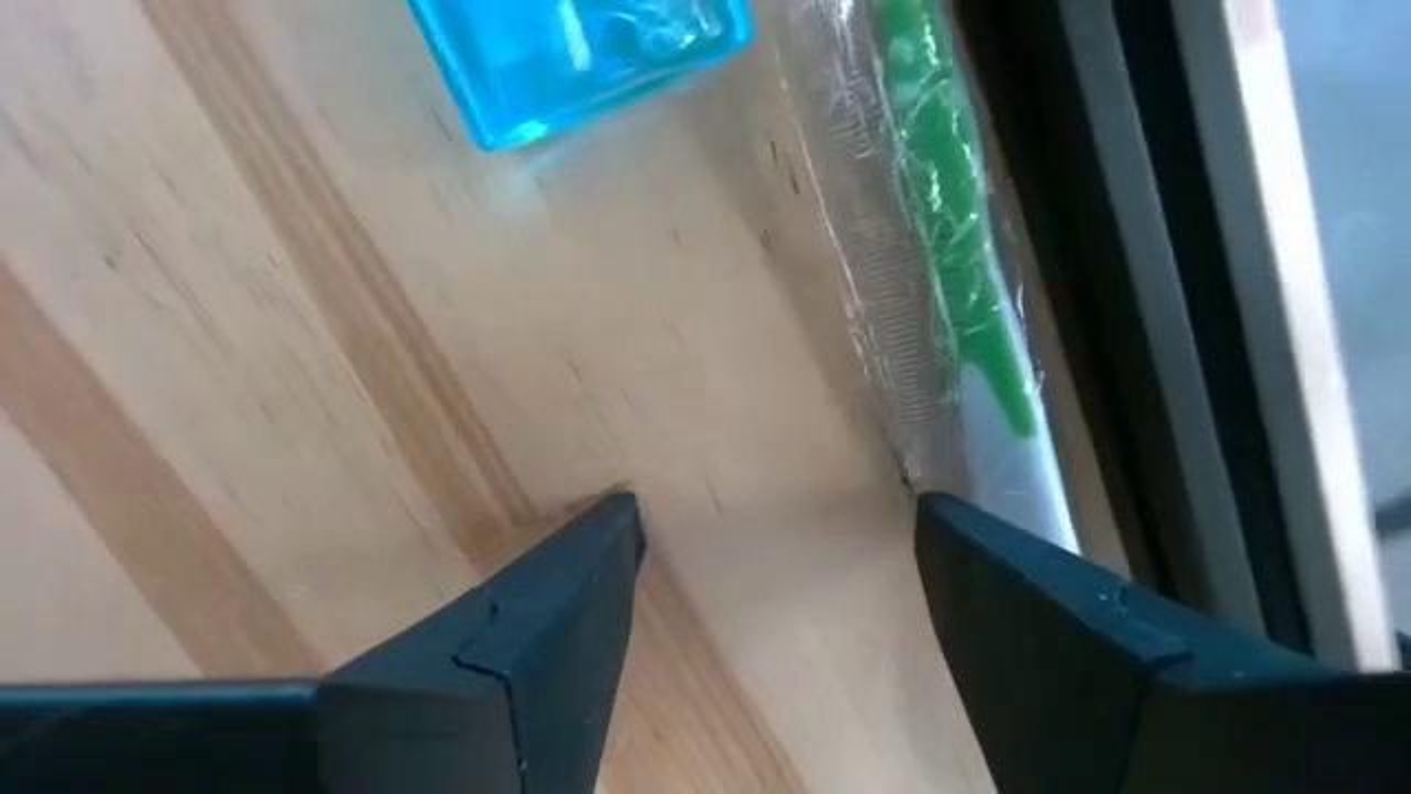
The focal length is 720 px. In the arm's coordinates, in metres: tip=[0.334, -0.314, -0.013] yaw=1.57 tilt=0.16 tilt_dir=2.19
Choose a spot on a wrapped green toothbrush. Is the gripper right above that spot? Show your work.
Wrapped green toothbrush: pixel (938, 201)
Where the gripper would land: (789, 521)
Error right in the image ≈ 0.014 m
Error up in the image ≈ 0.047 m
Image right, in the arm's axes = (cos(yaw), sin(yaw)) = (cos(1.57), sin(1.57)) = (0.001, 1.000)
Image up, in the arm's axes = (-sin(yaw), cos(yaw)) = (-1.000, 0.001)
Move = error right · image right + error up · image up = 0.014 · (0.001, 1.000) + 0.047 · (-1.000, 0.001) = (-0.047, 0.014) m
New position = tip + move = (0.334, -0.314) + (-0.047, 0.014) = (0.287, -0.300) m
Distance to move = √((-0.047)² + 0.014²) = 0.049 m
Lined up (within 0.02 m)? 0.049 ≥ 0.02, so no
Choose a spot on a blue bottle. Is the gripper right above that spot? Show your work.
Blue bottle: pixel (585, 56)
Where the gripper would land: (789, 521)
Error right in the image ≈ -0.027 m
Error up in the image ≈ 0.062 m
Image right, in the arm's axes = (cos(yaw), sin(yaw)) = (cos(1.57), sin(1.57)) = (0.001, 1.000)
Image up, in the arm's axes = (-sin(yaw), cos(yaw)) = (-1.000, 0.001)
Move = error right · image right + error up · image up = -0.027 · (0.001, 1.000) + 0.062 · (-1.000, 0.001) = (-0.062, -0.027) m
New position = tip + move = (0.334, -0.314) + (-0.062, -0.027) = (0.272, -0.341) m
Distance to move = √((-0.062)² + (-0.027)²) = 0.068 m
Lined up (within 0.02 m)? 0.068 ≥ 0.02, so no
